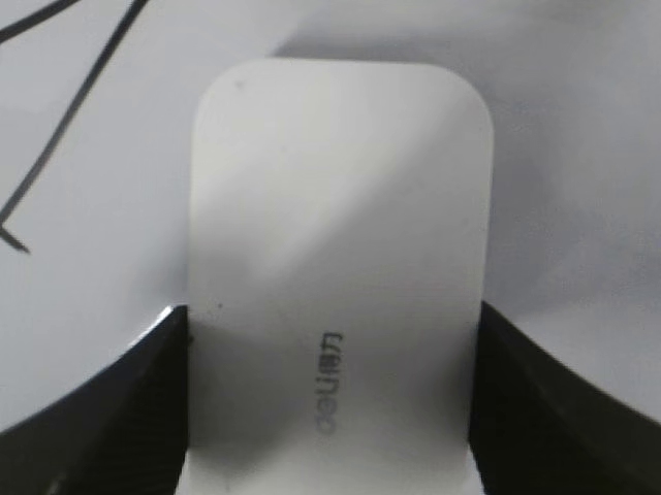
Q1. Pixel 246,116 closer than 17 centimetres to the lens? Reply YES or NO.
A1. YES

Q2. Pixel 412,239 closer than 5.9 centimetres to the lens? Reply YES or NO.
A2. NO

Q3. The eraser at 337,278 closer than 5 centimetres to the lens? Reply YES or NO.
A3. NO

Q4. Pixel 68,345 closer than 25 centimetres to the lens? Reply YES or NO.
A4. YES

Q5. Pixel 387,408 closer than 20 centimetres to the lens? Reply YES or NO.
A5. YES

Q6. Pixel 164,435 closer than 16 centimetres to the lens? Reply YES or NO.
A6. YES

